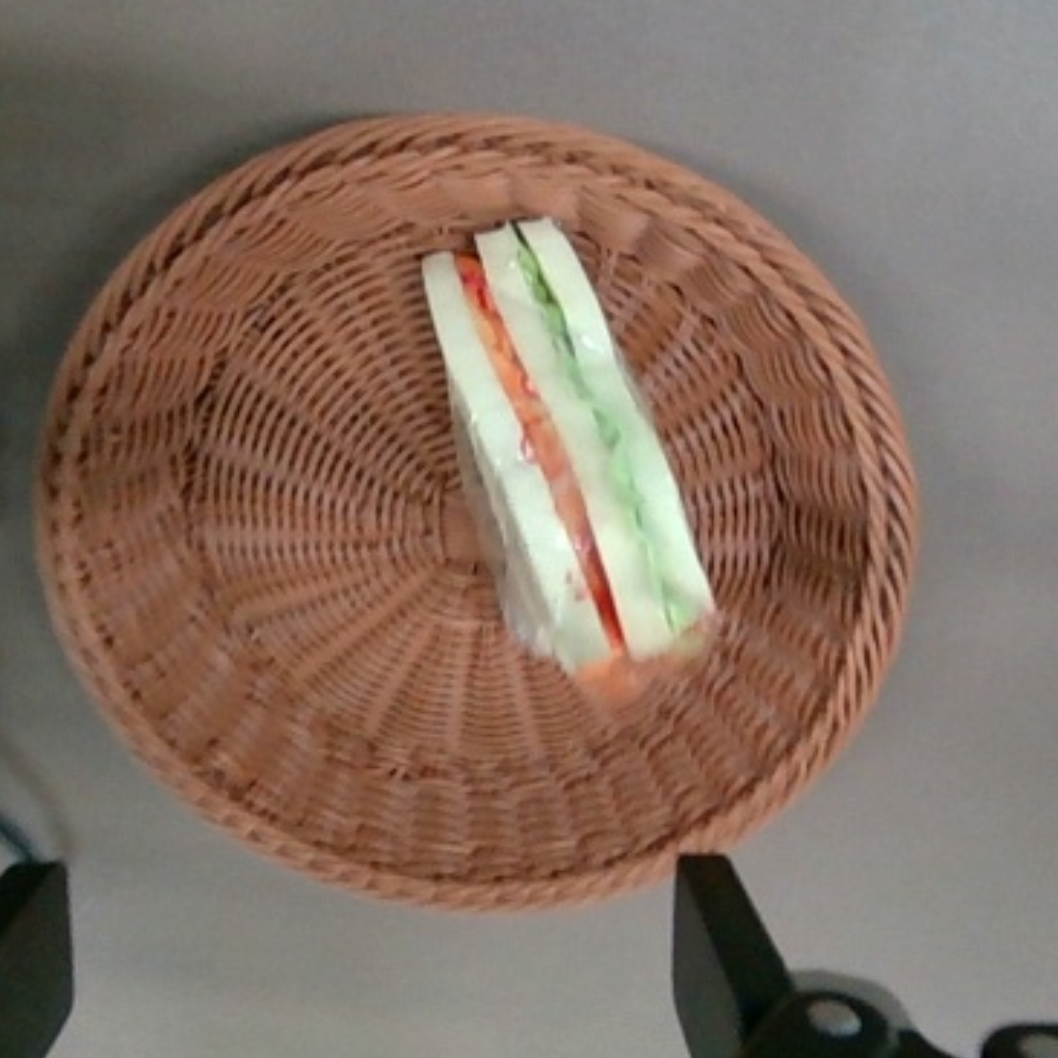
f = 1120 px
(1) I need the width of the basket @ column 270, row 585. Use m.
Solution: The basket @ column 270, row 585 measures 0.290 m across.
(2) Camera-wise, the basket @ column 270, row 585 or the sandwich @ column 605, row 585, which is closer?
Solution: Of the sandwich @ column 605, row 585 and the basket @ column 270, row 585, the one nearer the lens is the sandwich.
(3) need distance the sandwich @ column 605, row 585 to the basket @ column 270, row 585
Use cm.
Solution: The straight-line distance between the sandwich @ column 605, row 585 and the basket @ column 270, row 585 is 17.3 cm.
